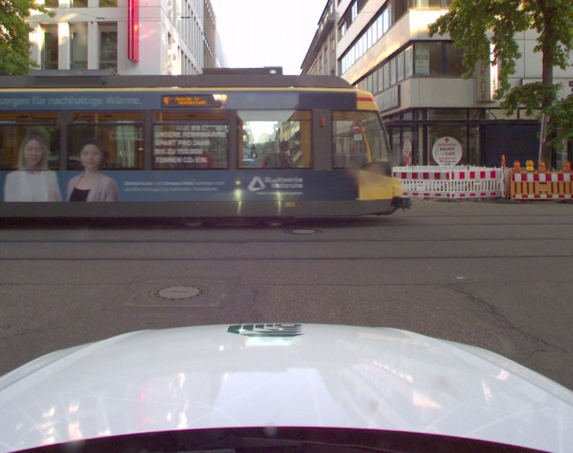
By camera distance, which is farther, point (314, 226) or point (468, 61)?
point (468, 61)

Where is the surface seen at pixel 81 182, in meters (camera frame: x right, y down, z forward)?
(-4.36, -0.92, 9.26)

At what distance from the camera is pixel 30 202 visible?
30.3ft

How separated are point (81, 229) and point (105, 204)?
0.72 m

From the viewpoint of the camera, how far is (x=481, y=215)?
38.6ft

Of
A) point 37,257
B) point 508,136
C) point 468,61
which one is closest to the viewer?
point 37,257

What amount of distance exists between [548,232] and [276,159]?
551 centimetres

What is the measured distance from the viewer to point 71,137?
30.2ft

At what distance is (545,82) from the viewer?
16.6 metres

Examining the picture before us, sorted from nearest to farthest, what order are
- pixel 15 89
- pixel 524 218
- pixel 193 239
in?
pixel 193 239, pixel 15 89, pixel 524 218

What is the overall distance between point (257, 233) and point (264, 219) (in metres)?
1.09

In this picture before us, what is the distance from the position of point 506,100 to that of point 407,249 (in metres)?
13.0

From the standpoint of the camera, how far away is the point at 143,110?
916 centimetres

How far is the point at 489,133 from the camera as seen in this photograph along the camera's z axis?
836 inches

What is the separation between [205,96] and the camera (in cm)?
922

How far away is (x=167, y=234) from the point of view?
29.0ft

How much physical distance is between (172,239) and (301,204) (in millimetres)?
2797

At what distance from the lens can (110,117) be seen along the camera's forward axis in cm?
1125

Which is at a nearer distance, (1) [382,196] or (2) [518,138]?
(1) [382,196]

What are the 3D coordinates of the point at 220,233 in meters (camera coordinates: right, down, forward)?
(-1.36, 0.11, 9.10)

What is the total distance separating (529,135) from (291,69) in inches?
638

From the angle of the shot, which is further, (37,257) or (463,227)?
(463,227)

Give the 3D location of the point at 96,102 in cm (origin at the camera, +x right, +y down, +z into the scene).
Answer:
(-406, -259, 909)
